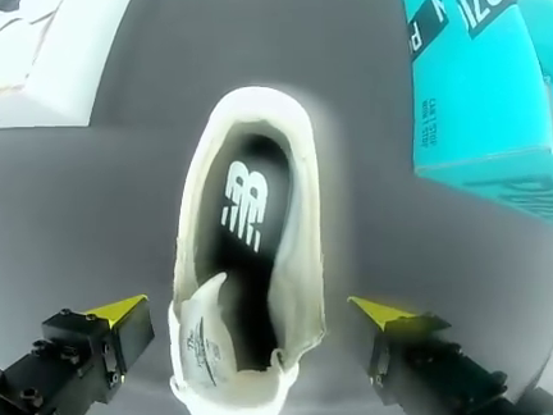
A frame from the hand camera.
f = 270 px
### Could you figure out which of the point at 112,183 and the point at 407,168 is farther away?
The point at 407,168.

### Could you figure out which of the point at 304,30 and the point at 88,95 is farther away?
The point at 304,30.

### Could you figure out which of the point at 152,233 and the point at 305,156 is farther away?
The point at 152,233.

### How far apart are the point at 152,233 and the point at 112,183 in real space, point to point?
2.4 in.

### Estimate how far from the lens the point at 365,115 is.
9.2 in.

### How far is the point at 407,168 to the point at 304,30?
6.7 in.

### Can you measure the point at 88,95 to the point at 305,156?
8.4 in.

